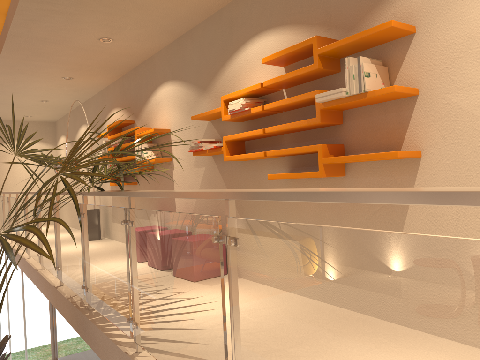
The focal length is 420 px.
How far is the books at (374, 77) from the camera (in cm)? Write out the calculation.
Edges: (368, 63), (368, 91)
True span ~ 16.7 cm
Span in the image = 91 - 63 = 28 px
Distance from the camera = focal length * true span / span in the image = 420 * 16.7 / 28 = 250.5 cm
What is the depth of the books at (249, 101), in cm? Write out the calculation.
Edges: (229, 102), (265, 99)
True span ~ 30.9 cm
Span in the image = sqrt((265 - 229)**2 + (102 - 99)**2) = 36 px
Distance from the camera = focal length * true span / span in the image = 420 * 30.9 / 36 = 360.5 cm
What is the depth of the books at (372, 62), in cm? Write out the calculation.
Edges: (362, 56), (362, 91)
True span ~ 20.9 cm
Span in the image = 91 - 56 = 35 px
Distance from the camera = focal length * true span / span in the image = 420 * 20.9 / 35 = 250.8 cm
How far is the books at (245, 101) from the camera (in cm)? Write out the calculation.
Edges: (229, 102), (265, 99)
True span ~ 30.6 cm
Span in the image = sqrt((265 - 229)**2 + (102 - 99)**2) = 36 px
Distance from the camera = focal length * true span / span in the image = 420 * 30.6 / 36 = 357.0 cm
